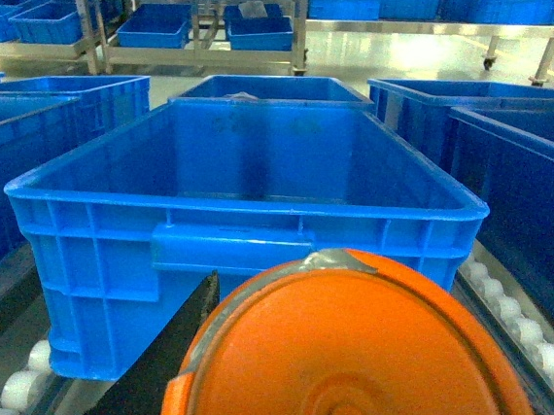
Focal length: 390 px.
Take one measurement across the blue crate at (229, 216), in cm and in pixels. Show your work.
Actual size ≈ 32.7 cm
Endpoints: (38, 268), (429, 162)
Size in the image = sqrt((429 - 38)^2 + (268 - 162)^2) = 405 px
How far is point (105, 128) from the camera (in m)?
0.82
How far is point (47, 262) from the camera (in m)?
0.28
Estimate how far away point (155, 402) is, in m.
0.06
